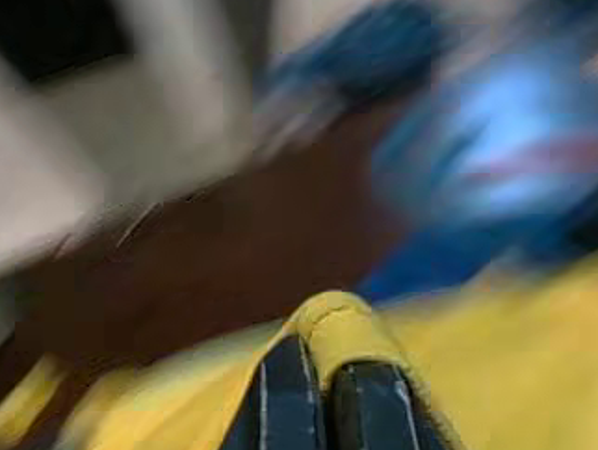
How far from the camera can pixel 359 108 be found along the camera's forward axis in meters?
0.878

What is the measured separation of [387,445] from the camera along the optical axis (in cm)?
7.5

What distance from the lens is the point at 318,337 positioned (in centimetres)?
10.1

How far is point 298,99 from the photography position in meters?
0.916

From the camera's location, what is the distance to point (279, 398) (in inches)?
3.30

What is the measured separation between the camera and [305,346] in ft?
0.321

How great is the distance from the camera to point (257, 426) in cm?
8.0

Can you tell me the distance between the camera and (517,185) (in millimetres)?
549

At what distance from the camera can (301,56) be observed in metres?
0.975
